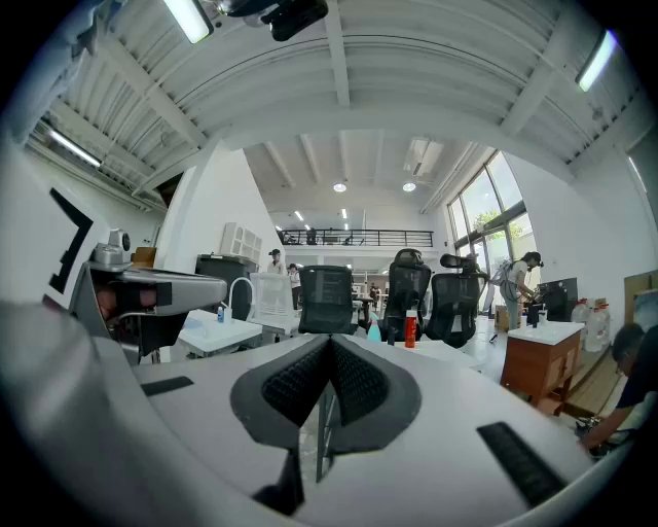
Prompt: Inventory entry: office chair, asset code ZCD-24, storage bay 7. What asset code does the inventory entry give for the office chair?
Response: ZCD-24

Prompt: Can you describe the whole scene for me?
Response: A wide, white room with a beamed ceiling and strip lights is seen past a gripper's dark-padded jaws. Black office chairs stand in the middle, with white-topped tables around them and tall windows on the right. A few people are about, including one standing by a wooden-sided table and another bending low at the right edge.

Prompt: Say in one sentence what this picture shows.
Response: It is a fisheye view from a gripper of a bright, high-ceilinged workspace with office chairs, tables and several people.

Prompt: If I drew a straight line from the point located at x=373, y=332 to the spot at pixel x=243, y=203, how long would it be? [metres] Answer in JSON.
Response: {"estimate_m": 3.59}

Prompt: What's the distance between the spot at pixel x=465, y=270 and the spot at pixel x=364, y=221? [metres] Answer in JSON.
Response: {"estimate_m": 5.38}

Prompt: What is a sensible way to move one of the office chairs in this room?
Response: Hold it firmly by the backrest and push it slowly, keeping clear of the people and tables nearby.

Prompt: Between the point located at x=373, y=332 and the spot at pixel x=364, y=221, which is nearer the lens? Answer in JSON.
Response: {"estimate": "point located at x=373, y=332"}

